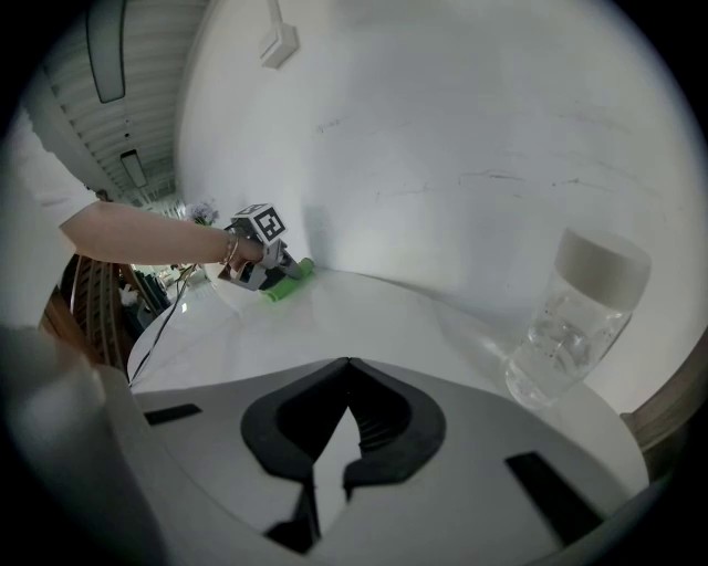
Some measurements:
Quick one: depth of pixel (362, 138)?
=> Around 23.0 cm
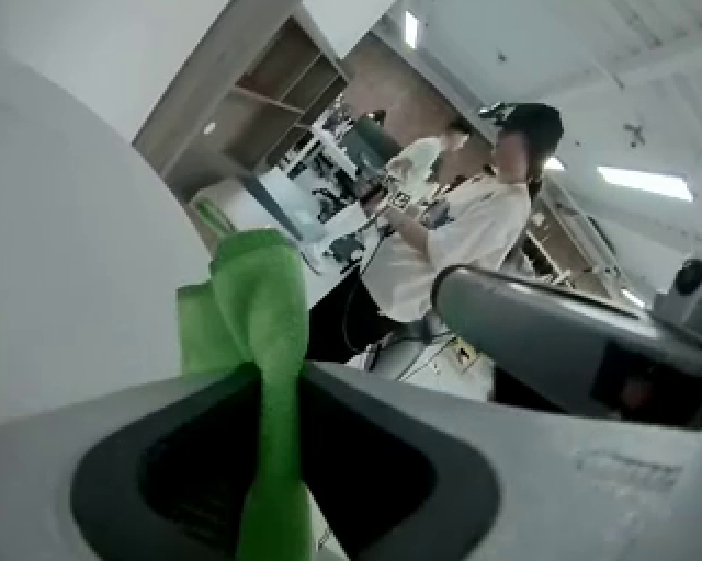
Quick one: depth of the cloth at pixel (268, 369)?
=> Around 10.5 cm
